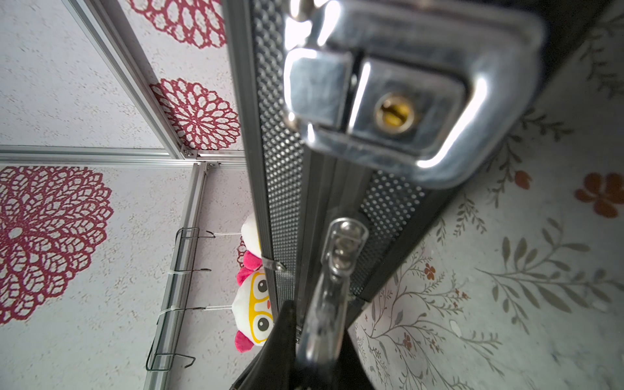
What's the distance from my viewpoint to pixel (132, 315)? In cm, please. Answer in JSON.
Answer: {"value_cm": 44.7}
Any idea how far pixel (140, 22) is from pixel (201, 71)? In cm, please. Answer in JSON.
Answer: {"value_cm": 10.1}
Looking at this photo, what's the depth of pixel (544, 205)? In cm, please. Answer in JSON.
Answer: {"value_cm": 11.0}
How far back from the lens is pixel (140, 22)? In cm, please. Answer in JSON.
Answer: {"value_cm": 34.5}
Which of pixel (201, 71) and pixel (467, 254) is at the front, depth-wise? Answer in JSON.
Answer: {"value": "pixel (467, 254)"}
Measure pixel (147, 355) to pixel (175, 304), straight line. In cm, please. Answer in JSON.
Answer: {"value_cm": 9.7}
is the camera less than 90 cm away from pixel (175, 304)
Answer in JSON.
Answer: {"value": true}
